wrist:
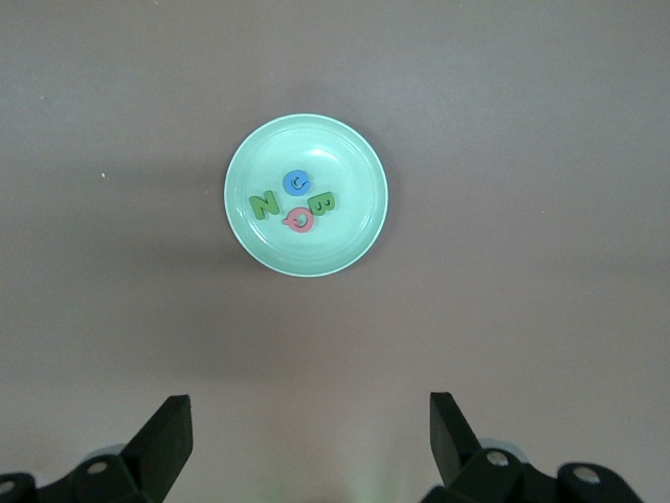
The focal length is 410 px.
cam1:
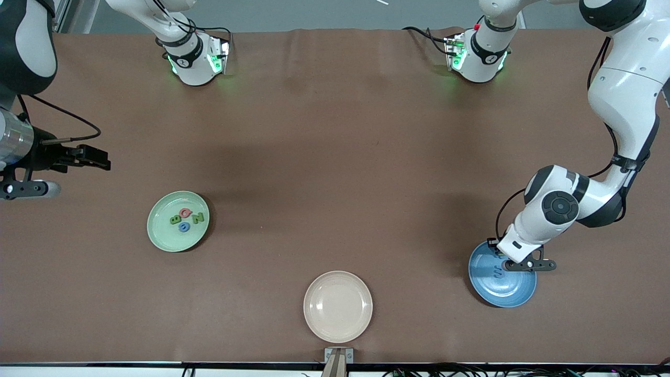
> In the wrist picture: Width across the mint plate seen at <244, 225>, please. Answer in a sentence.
It's about 7.8 inches across.
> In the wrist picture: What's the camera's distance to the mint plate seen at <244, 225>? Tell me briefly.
20.0 inches.
